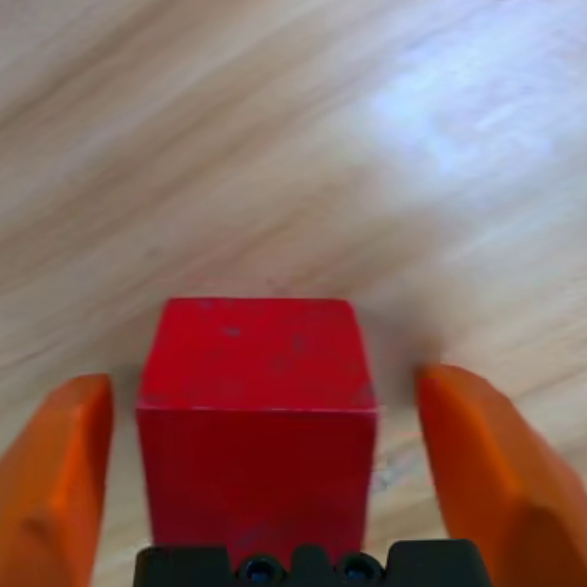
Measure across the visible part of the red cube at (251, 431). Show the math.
Actual span ~ 4.0 cm
Opposite edges: (139, 431), (376, 431)
Span in the image = 376 - 139 = 237 px
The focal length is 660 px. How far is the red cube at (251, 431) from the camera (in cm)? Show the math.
Depth = focal length * actual span / span in the image = 660 * 4.0 / 237 = 11.1 cm
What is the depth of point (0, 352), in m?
0.15
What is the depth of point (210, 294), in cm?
13.9
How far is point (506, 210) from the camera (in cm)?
12.7
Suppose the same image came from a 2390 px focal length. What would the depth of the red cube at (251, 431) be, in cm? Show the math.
Depth = focal length * actual span / span in the image = 2390 * 4.0 / 237 = 40.3 cm
